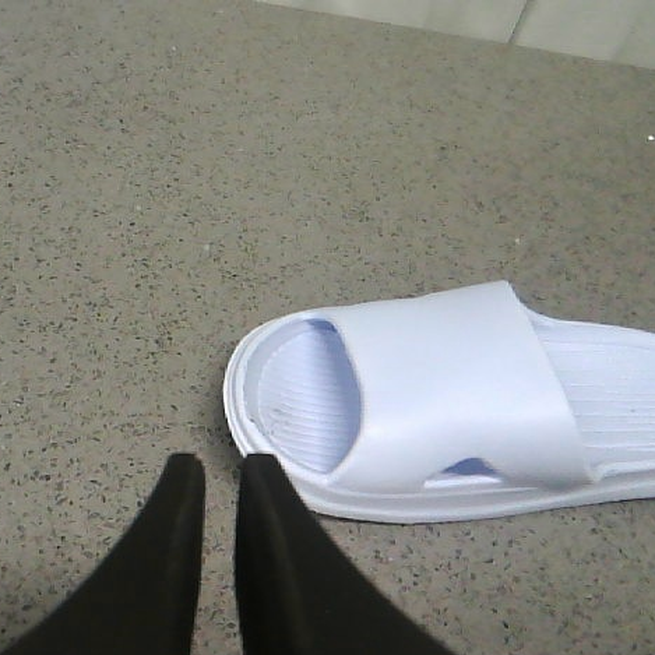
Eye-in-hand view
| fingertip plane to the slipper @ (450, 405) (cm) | 13 |
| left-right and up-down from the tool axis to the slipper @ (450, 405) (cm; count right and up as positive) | (9, -5) |
